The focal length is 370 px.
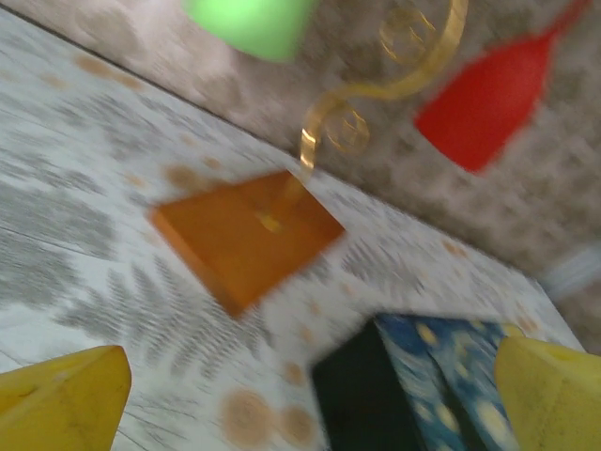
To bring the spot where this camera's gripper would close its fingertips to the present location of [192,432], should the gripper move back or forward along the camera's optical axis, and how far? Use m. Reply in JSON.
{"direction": "forward", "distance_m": 0.133}

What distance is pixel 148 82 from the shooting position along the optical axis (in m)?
0.472

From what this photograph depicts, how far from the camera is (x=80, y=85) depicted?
384 millimetres

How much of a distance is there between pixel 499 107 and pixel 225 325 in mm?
284

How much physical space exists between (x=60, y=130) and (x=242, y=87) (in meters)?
0.238

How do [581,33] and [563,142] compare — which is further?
[563,142]

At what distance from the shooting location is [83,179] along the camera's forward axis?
306 millimetres

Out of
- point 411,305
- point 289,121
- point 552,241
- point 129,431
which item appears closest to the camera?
point 129,431

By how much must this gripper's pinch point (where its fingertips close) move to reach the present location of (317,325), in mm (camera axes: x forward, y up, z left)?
(257, -61, -12)

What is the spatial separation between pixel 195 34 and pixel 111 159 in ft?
0.677

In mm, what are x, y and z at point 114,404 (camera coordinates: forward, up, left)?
(88, -43, 46)

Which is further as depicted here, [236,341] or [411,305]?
[411,305]

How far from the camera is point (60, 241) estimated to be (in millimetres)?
260

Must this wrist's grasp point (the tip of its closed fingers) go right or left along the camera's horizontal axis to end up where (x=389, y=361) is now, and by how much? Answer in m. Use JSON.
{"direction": "right", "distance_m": 0.056}

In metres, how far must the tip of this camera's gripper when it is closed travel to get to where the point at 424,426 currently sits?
0.171

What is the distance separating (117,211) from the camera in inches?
12.03

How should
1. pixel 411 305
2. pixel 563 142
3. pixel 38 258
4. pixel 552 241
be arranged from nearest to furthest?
pixel 38 258 < pixel 411 305 < pixel 563 142 < pixel 552 241

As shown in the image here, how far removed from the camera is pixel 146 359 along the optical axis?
0.786 ft

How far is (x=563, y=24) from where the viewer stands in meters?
0.284

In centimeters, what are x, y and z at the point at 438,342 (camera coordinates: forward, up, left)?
(29.0, -9.3, -10.7)

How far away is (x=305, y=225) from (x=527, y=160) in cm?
45.0

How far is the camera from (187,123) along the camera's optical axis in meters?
0.452

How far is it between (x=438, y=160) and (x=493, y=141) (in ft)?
0.993

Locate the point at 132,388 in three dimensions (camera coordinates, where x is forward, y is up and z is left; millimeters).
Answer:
(224, -100, 106)

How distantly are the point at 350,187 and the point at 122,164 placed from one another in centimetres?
35.7

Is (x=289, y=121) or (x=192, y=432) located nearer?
(x=192, y=432)

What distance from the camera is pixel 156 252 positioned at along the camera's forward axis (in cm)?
30.1
